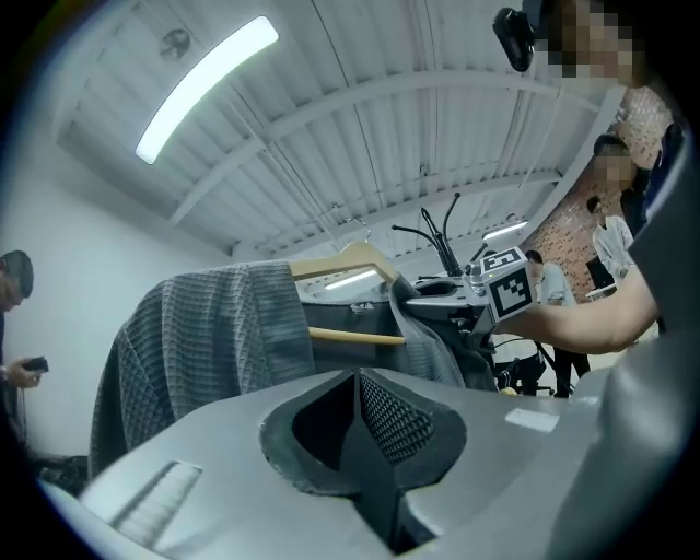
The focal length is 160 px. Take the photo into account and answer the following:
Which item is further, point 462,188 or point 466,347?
point 462,188

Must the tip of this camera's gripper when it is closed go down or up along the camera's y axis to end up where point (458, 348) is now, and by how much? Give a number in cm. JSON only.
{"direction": "down", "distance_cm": 5.0}

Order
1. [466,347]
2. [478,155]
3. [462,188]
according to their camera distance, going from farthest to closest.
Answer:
[462,188] > [478,155] > [466,347]

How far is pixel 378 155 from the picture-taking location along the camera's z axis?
1.398 meters

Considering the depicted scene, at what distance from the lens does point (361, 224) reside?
214.8cm

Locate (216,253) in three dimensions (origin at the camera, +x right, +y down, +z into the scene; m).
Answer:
(-1.765, -0.360, 1.769)

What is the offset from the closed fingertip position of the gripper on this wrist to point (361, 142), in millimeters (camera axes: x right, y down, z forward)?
(78, -1325, 1141)

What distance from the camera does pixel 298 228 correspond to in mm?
2122

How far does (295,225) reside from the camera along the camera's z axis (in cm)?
208.7

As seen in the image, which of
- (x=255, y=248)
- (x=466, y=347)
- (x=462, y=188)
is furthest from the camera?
(x=255, y=248)

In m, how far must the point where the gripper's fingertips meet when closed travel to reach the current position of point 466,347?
0.202

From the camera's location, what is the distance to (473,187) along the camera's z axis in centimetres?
177.0

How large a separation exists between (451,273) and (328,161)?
1.515m

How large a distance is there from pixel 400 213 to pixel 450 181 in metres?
0.800

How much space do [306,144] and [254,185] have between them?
67.9 centimetres

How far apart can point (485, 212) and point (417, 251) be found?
152.6 centimetres

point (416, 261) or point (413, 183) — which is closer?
point (413, 183)

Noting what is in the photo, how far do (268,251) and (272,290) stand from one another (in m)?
2.665

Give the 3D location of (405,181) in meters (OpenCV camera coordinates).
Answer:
(0.627, -1.182, 1.723)

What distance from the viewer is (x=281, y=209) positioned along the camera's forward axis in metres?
1.780

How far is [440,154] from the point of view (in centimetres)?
141.3

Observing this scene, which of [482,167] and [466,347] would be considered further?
[482,167]

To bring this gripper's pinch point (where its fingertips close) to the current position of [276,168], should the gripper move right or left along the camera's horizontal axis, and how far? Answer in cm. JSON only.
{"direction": "left", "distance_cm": 73.3}

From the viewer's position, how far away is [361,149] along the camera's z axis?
4.311ft

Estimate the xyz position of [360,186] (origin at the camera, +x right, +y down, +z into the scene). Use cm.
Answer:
(9.4, -107.7, 172.4)

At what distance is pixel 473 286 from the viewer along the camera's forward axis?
7.96 inches

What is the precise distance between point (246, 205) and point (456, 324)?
6.987 feet
